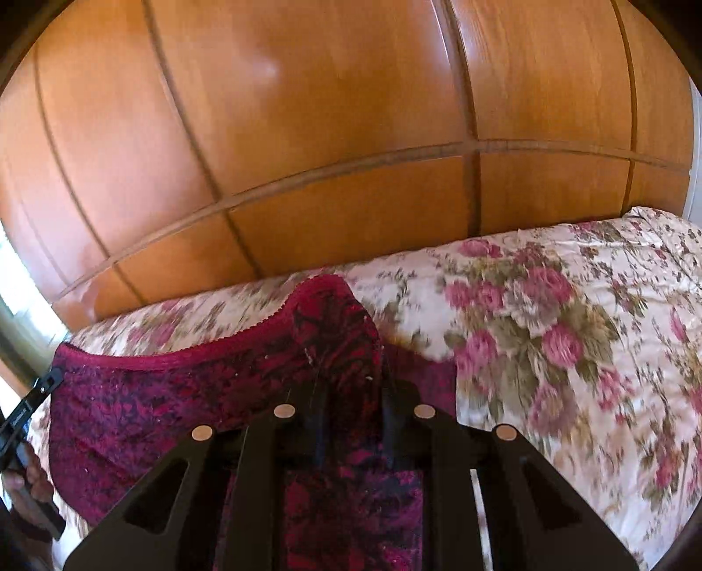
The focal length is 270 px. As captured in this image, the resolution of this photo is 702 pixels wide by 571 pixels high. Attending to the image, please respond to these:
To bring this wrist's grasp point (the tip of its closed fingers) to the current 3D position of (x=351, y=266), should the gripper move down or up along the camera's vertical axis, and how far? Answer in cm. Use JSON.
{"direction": "up", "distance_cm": 7.9}

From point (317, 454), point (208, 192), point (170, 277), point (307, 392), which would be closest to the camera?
point (317, 454)

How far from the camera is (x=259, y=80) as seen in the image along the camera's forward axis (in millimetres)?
255

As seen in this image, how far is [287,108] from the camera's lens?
288 mm

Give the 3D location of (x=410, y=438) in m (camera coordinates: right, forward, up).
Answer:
(0.017, 0.069, -0.042)

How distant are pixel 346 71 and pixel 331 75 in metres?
0.02

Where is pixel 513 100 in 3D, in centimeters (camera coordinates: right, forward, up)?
(23.0, 25.2, 27.0)

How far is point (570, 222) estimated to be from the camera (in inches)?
14.81

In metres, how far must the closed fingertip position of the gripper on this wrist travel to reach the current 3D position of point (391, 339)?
0.17

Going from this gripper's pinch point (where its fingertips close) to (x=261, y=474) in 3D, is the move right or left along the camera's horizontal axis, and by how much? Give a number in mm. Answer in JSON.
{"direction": "left", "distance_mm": 22}

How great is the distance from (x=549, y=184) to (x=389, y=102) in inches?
11.70

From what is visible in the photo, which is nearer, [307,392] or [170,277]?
[307,392]

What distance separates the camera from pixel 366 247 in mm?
448

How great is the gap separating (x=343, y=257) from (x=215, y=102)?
0.33 m

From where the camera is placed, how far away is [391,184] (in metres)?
0.37

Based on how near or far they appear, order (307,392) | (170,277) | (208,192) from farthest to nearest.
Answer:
(170,277)
(208,192)
(307,392)

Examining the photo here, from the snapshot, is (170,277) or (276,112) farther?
(170,277)

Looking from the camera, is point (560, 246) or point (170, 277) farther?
point (170, 277)

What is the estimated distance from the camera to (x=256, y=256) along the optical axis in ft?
1.52

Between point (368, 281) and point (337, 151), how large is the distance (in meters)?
0.19

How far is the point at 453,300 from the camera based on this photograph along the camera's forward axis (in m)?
0.31

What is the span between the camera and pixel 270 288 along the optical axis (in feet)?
1.42

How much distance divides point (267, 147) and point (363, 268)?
0.754ft

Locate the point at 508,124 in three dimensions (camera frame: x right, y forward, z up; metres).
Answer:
(0.228, 0.280, 0.242)

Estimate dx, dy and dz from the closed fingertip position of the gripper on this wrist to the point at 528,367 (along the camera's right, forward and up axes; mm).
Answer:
(180, 93, -38)

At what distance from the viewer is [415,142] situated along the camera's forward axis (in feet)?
1.05

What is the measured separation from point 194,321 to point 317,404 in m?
0.44
